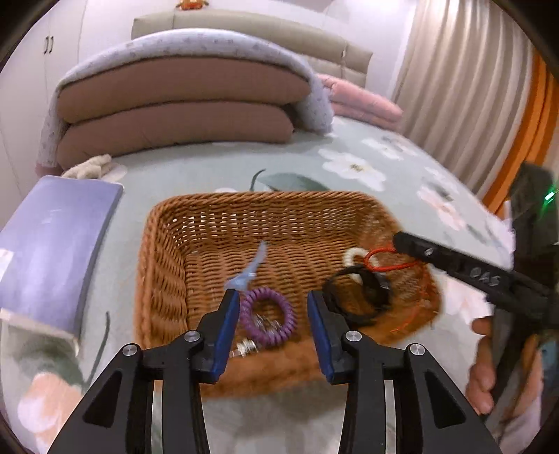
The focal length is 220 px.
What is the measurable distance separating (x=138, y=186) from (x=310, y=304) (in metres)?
0.357

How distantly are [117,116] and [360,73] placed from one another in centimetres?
194.7

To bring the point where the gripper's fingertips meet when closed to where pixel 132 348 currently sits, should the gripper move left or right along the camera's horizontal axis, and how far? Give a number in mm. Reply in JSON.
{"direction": "left", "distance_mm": 56}

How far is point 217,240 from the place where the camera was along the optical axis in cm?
24.4

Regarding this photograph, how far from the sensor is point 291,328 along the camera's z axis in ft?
0.584

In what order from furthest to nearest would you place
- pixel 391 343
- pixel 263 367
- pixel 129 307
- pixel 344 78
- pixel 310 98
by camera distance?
pixel 344 78 > pixel 310 98 > pixel 129 307 > pixel 391 343 > pixel 263 367

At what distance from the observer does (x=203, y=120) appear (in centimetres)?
41.7

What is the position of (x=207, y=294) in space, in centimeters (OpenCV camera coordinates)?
(-6.7, 5.4, 20.1)

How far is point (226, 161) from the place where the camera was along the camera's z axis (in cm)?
42.2

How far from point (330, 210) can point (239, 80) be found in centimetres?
38.3

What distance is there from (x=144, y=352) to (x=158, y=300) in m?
0.089

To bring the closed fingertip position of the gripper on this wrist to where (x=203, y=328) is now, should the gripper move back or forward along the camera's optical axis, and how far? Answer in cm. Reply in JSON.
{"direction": "back", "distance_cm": 4.6}

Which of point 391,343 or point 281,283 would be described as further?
point 281,283

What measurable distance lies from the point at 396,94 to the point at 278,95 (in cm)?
206.4

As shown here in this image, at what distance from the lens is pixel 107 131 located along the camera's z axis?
0.322 m

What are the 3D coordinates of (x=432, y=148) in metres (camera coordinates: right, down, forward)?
(1.408, -0.812, 1.424)

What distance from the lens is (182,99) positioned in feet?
1.236

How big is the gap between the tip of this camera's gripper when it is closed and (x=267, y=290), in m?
0.068

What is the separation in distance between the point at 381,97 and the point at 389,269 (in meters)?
1.488

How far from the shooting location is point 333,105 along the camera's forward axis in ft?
3.396

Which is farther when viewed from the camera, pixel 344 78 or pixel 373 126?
pixel 344 78

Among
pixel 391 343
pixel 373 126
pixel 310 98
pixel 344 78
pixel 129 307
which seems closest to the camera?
pixel 391 343

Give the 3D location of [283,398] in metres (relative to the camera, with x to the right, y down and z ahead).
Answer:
(0.007, 0.143, 0.155)

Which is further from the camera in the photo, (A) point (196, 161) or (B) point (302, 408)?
(A) point (196, 161)

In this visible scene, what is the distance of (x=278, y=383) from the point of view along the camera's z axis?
4.52 inches

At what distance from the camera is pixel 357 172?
50.9 cm

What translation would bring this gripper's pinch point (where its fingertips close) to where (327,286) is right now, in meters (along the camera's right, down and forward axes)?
(0.052, 0.012, 0.075)
